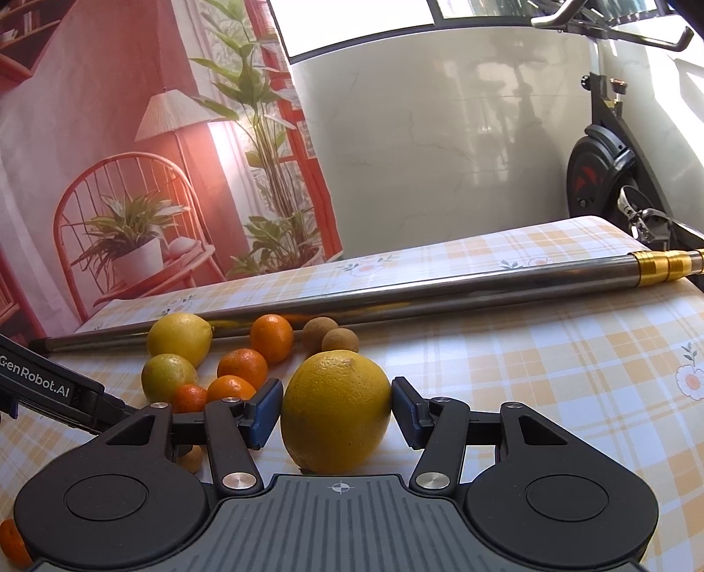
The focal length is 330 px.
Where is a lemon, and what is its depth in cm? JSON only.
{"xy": [335, 408], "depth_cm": 12.1}
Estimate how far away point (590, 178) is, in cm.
76.3
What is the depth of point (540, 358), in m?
0.180
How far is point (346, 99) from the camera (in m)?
1.082
